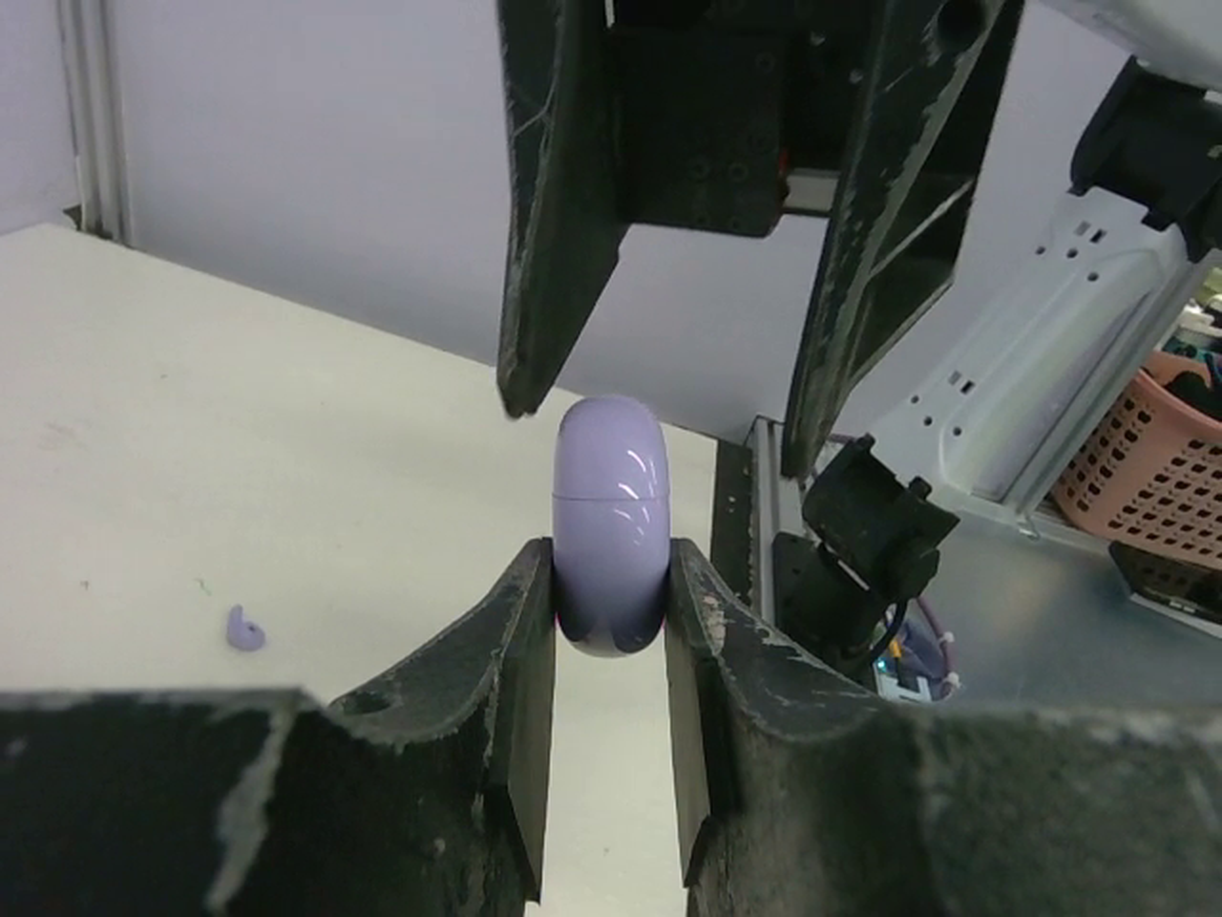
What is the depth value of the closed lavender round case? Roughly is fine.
5 inches.
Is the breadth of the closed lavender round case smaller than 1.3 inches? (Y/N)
Y.
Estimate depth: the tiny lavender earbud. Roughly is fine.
16 inches.
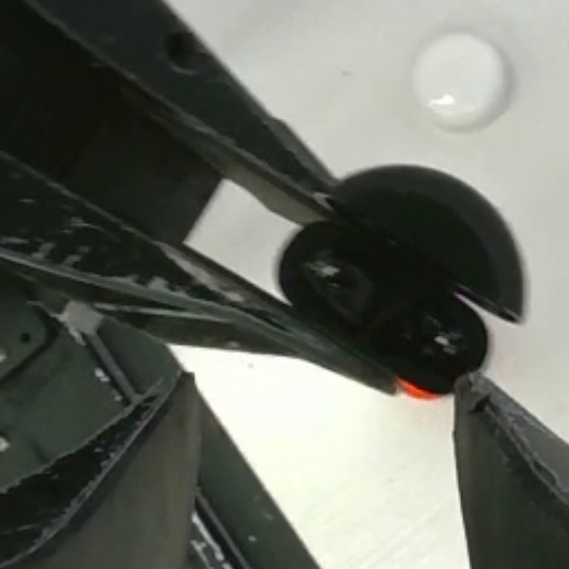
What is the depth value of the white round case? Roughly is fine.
18 inches.
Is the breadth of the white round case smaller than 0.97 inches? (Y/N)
N.
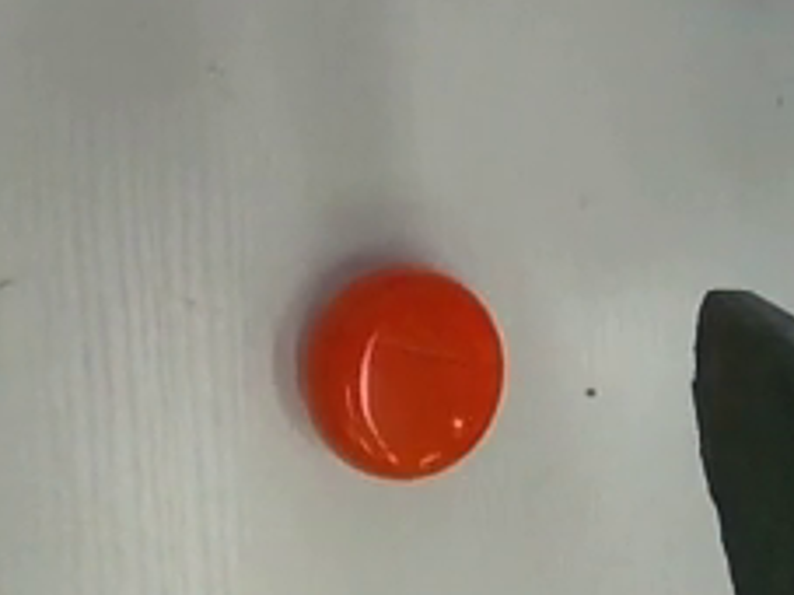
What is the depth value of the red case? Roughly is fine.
12 inches.
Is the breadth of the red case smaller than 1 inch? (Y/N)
N.
